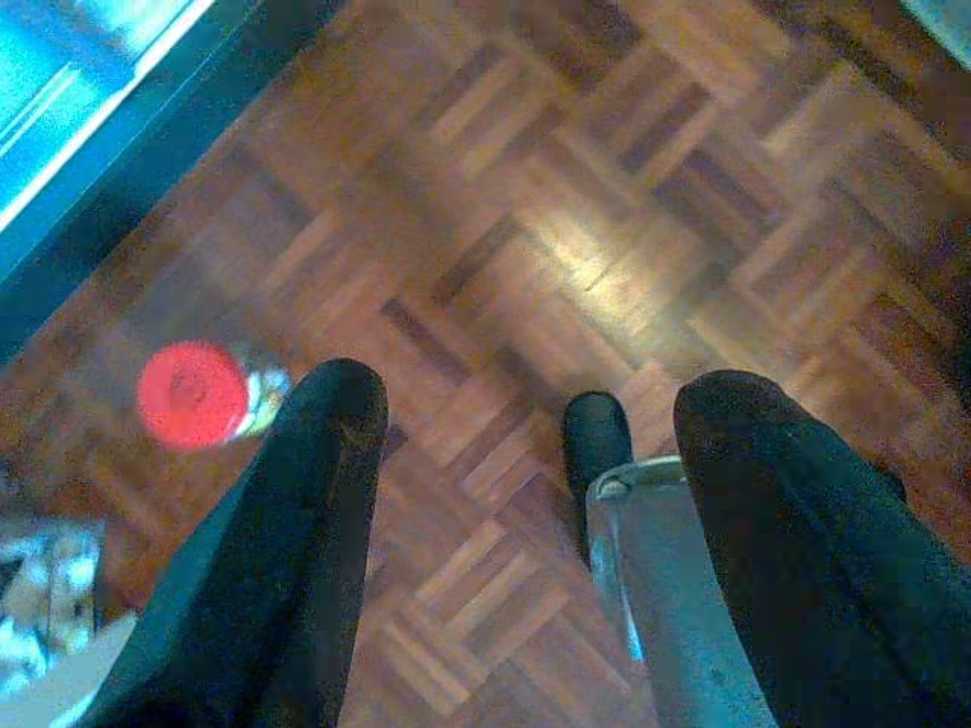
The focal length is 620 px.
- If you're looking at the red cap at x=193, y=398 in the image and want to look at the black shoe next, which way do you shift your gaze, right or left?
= right
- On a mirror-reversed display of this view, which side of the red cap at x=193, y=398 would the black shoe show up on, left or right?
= left
